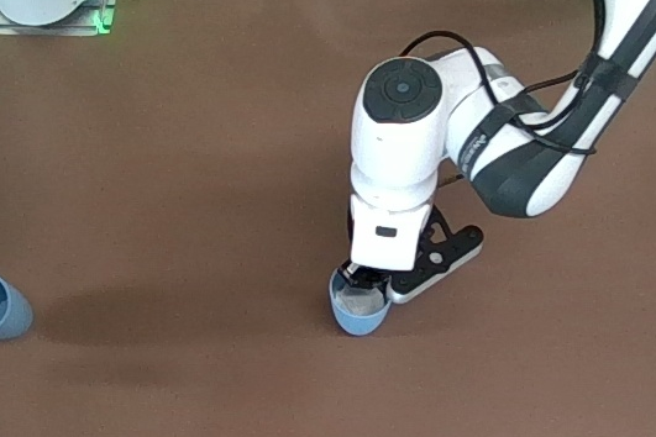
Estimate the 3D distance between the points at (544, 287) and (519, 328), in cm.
7.2
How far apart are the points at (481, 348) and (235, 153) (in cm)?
45.8
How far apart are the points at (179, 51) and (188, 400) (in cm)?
54.9
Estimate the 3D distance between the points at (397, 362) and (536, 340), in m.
0.192
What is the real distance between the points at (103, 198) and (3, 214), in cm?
14.3
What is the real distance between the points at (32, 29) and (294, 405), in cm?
73.0
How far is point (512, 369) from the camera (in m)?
1.081
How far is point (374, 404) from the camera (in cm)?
106.4
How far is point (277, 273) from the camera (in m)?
1.126
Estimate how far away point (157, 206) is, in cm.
115.7
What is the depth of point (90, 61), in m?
1.231
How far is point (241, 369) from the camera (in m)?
1.079
